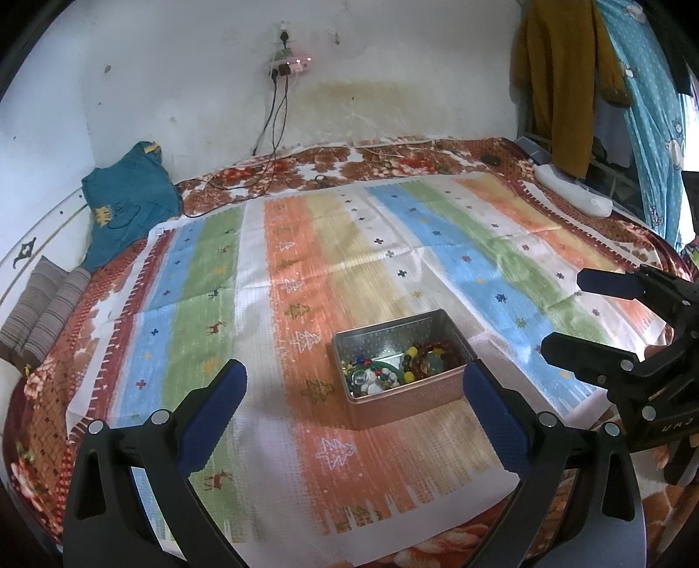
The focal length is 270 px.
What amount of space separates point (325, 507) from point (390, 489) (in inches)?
2.58

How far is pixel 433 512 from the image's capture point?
0.177 m

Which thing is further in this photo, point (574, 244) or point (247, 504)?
point (574, 244)

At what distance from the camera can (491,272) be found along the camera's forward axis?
0.469m

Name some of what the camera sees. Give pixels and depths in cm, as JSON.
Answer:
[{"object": "open metal tin", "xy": [404, 369], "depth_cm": 31.7}]

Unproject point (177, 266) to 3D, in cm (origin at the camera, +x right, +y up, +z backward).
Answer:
(-41.6, 5.0, -53.1)

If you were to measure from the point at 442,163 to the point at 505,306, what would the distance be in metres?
0.777

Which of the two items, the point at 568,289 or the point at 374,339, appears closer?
the point at 374,339

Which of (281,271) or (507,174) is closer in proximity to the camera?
(281,271)

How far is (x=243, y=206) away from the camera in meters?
0.740

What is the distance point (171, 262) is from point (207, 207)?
304 millimetres

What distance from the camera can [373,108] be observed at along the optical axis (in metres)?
0.952

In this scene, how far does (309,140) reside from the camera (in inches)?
39.09

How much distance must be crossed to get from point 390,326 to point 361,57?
1.095 meters

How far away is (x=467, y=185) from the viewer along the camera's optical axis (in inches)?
32.90

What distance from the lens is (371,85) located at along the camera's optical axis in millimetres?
885

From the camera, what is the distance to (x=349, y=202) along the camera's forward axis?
72.7 cm

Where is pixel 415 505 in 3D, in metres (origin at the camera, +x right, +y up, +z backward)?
(0.058, -0.204, -0.186)
